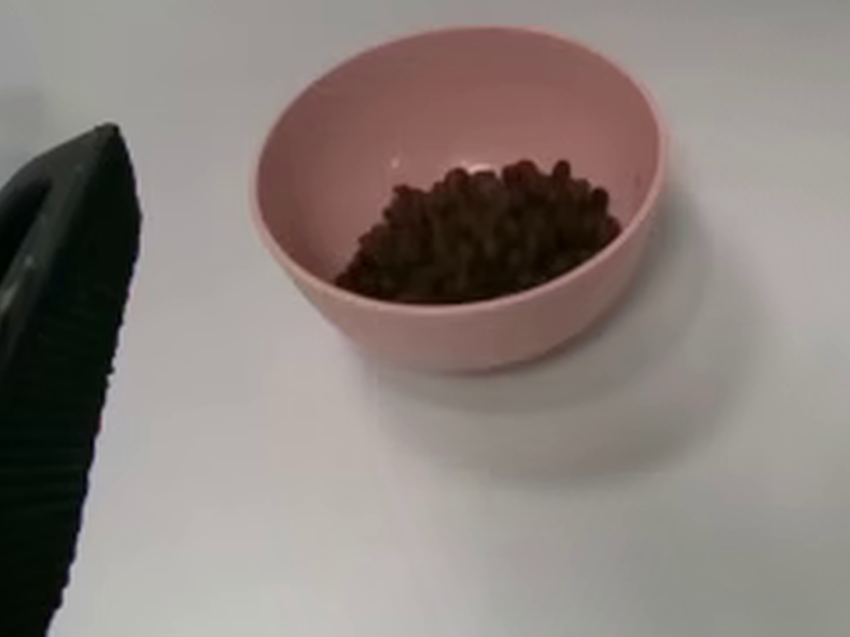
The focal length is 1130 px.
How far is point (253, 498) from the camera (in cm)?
38.8
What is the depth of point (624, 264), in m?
0.377
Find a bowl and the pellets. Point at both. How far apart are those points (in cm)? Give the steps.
Bowl: pixel (369, 134), depth ~ 45.3 cm
Pellets: pixel (480, 232), depth ~ 41.7 cm
Offset across the image ~ 5.9 cm
Depth offset = 45.3 - 41.7 = 3.6 cm
Distance = sqrt(offset across the image**2 + depth offset**2) = sqrt(5.9**2 + 3.6**2) = 6.9 cm
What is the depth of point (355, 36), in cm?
56.7
